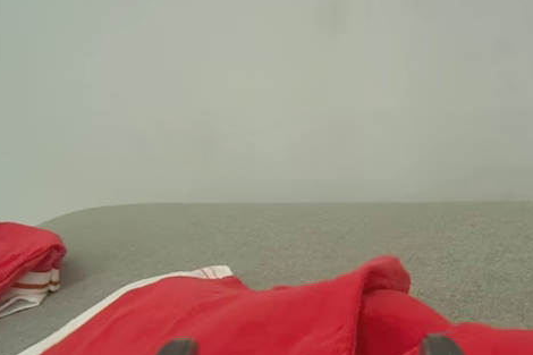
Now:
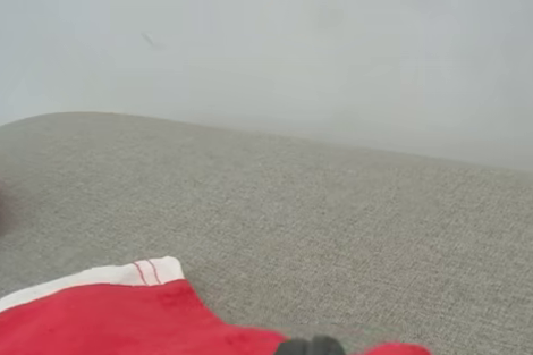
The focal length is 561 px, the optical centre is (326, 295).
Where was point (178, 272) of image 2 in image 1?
[229, 272]
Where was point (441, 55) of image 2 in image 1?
[392, 132]
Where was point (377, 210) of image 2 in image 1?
[358, 229]
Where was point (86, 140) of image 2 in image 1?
[125, 219]
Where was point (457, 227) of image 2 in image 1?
[415, 231]
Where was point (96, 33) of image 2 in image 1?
[112, 146]
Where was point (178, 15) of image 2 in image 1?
[182, 125]
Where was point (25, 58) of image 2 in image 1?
[46, 174]
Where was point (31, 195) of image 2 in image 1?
[95, 255]
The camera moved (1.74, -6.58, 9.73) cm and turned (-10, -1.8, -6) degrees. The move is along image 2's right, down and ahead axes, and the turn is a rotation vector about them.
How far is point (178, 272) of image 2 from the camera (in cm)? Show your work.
Match in image 1: (229, 272)
Lens distortion: small
Corrected for the turn = (229, 272) rotated by (10, 1.8, 6) degrees = (253, 163)
Parallax in y = 163 - 272 = -109 px
Pixels from centre = 163 - 295 = -132 px
Depth = (focal length * move down - pixels from centre * move ahead) / parallax = (561 * (-6.58) - (-132) * 9.73) / (-109) = (-3691.38 - (-1284.36)) / (-109) = -2407.02 / (-109) = 22.1 cm
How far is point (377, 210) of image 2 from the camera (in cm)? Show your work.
Match in image 1: (358, 229)
Lens distortion: small
Corrected for the turn = (358, 229) rotated by (10, 1.8, 6) degrees = (389, 131)
Parallax in y = 131 - 210 = -79 px
Pixels from centre = 131 - 295 = -164 px
Depth = (focal length * move down - pixels from centre * move ahead) / parallax = (561 * (-6.58) - (-164) * 9.73) / (-79) = (-3691.38 - (-1595.72)) / (-79) = -2095.66 / (-79) = 26.5 cm
